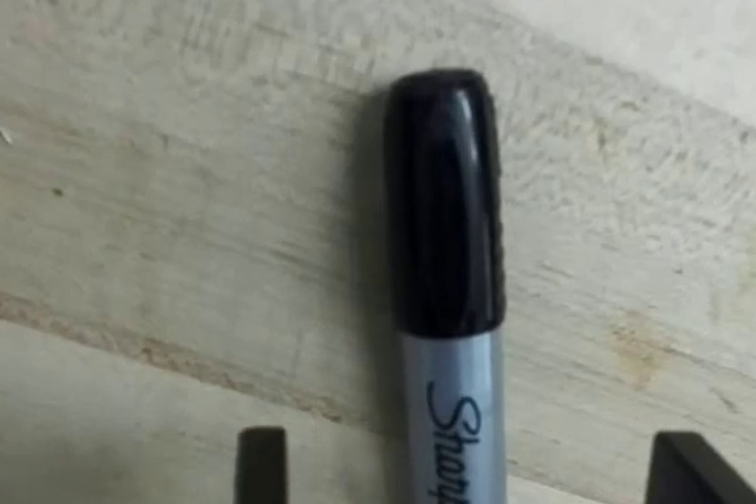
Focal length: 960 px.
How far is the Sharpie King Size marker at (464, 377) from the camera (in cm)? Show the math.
Physical size: about 2.1 cm
Edge pixels: (402, 381), (502, 376)
Size in pixels = sqrt((502 - 402)^2 + (381 - 376)^2) = 100 px
Depth = focal length * physical size / size in pixels = 960 * 2.1 / 100 = 20.2 cm
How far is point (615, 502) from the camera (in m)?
0.240
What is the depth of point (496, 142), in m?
0.190
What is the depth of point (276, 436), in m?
0.155
